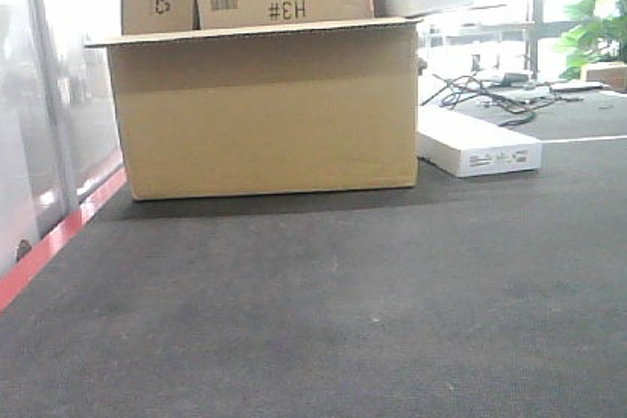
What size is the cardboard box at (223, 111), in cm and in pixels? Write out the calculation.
Physical size ≈ 44.9 cm
Edge pixels: (118, 118), (415, 101)
Size in the image = √((415 - 118)² + (118 - 101)²) = 297 px
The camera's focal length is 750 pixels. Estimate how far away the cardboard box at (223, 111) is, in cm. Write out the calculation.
Distance = focal length × physical size / size in the image = 750 × 44.9 / 297 = 113.4 cm
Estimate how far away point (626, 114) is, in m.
1.77
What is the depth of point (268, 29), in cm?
106.7
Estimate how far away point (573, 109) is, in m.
1.89
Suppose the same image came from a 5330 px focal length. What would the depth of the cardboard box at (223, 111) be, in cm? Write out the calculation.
Distance = focal length × physical size / size in the image = 5330 × 44.9 / 297 = 805.8 cm
